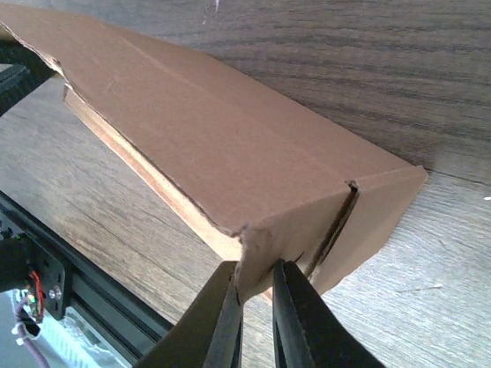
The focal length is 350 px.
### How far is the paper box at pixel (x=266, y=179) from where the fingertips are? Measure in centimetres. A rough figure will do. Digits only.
3

